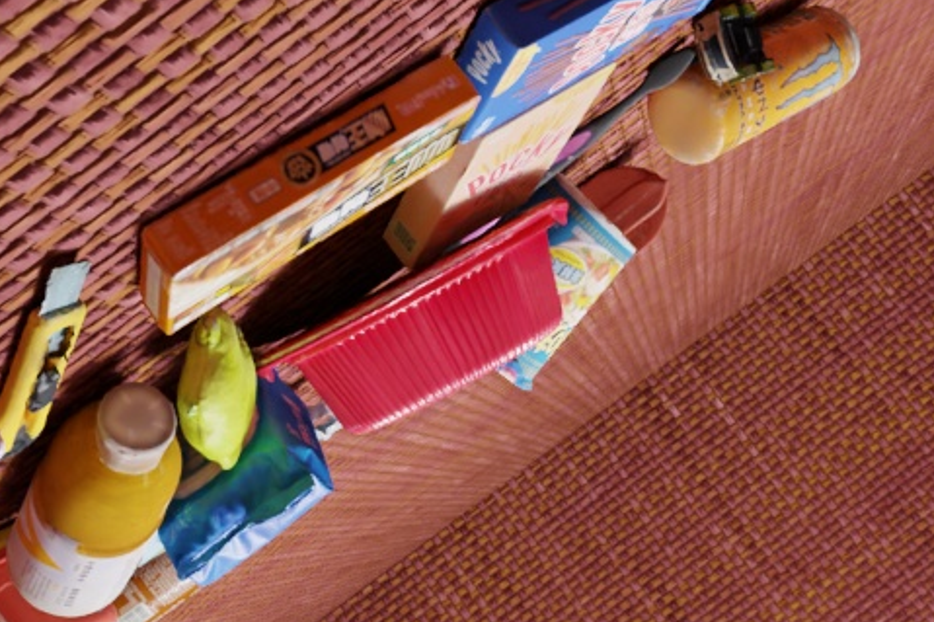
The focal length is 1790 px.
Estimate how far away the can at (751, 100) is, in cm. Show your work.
Endpoints: (654, 141), (854, 28)
Actual size: about 13.9 cm
Size in pixels = sqrt((854 - 654)^2 + (141 - 28)^2) = 230 px
Distance = focal length * actual size / size in pixels = 1790 * 13.9 / 230 = 108.2 cm
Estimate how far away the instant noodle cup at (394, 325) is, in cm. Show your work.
Endpoints: (261, 375), (566, 212)
Actual size: about 18.8 cm
Size in pixels = sqrt((566 - 261)^2 + (375 - 212)^2) = 346 px
Distance = focal length * actual size / size in pixels = 1790 * 18.8 / 346 = 97.3 cm
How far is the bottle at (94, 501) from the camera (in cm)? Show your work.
Endpoints: (152, 385), (43, 611)
Actual size: about 12.6 cm
Size in pixels = sqrt((152 - 43)^2 + (611 - 385)^2) = 251 px
Distance = focal length * actual size / size in pixels = 1790 * 12.6 / 251 = 89.9 cm
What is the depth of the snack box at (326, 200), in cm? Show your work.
Endpoints: (140, 290), (476, 95)
Actual size: about 16.4 cm
Size in pixels = sqrt((476 - 140)^2 + (290 - 95)^2) = 388 px
Distance = focal length * actual size / size in pixels = 1790 * 16.4 / 388 = 75.7 cm
